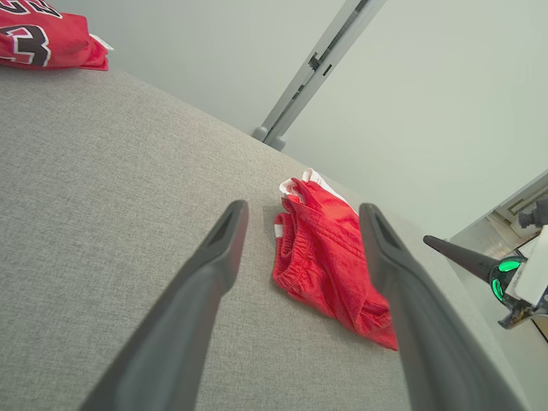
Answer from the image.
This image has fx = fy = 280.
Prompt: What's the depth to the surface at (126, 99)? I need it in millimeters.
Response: Approx. 356 millimeters

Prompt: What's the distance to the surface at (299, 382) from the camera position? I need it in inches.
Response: Approx. 9.5 inches

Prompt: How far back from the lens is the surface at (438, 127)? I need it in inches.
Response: Approx. 35.4 inches

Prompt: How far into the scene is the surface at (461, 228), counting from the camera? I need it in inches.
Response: Approx. 48.4 inches

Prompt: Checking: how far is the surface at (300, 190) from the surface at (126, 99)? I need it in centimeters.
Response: Approx. 24.7 centimeters

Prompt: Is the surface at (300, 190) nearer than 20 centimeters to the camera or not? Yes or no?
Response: No

